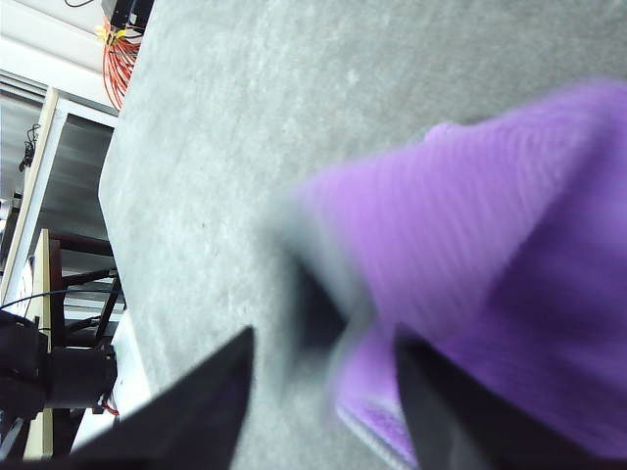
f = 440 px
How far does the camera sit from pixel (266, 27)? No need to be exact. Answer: It's roughly 0.35 metres from the lens.
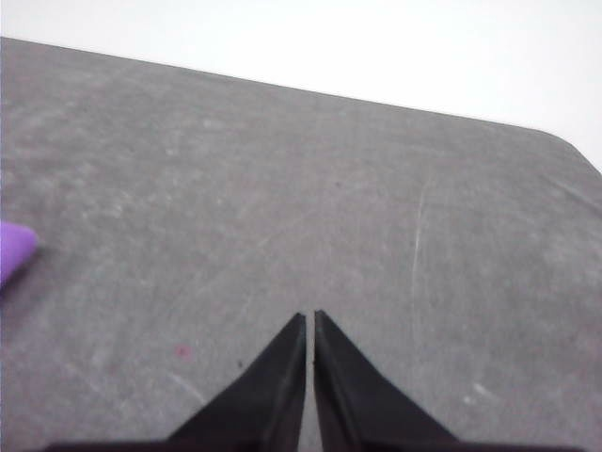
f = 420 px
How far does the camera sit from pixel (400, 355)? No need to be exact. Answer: It's roughly 0.29 metres from the lens.
